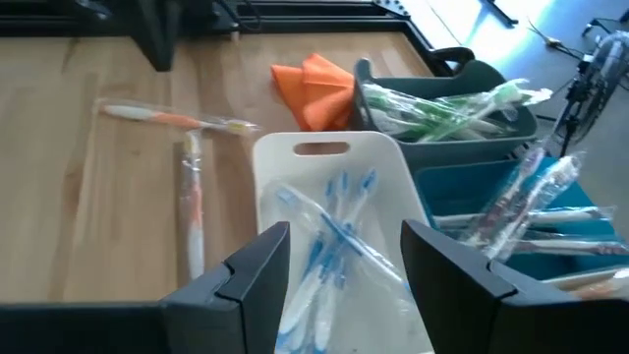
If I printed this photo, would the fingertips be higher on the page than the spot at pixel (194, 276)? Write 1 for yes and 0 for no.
1
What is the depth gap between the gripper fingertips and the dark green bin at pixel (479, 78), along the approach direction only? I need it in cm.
34.6 centimeters
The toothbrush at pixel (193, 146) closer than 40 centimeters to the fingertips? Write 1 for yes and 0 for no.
1
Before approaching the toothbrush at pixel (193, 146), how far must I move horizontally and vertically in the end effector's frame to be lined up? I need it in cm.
15.7 centimeters to the left / 3.9 centimeters down
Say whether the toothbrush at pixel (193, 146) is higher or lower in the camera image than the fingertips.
higher
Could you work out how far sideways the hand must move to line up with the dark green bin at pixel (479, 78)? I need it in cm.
20.0 centimeters to the right
